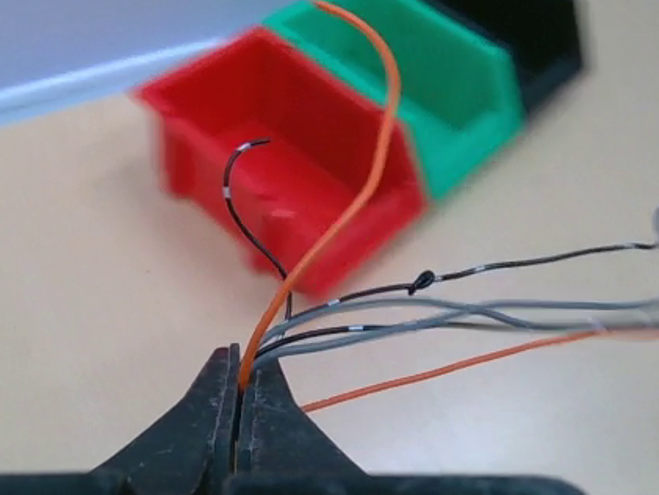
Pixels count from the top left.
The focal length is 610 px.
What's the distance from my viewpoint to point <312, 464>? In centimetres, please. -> 7.8 cm.
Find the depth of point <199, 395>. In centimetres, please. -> 10.8 cm.
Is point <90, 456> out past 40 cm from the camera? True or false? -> False.
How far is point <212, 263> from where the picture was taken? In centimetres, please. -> 42.3 cm.
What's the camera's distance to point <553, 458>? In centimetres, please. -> 38.0 cm.
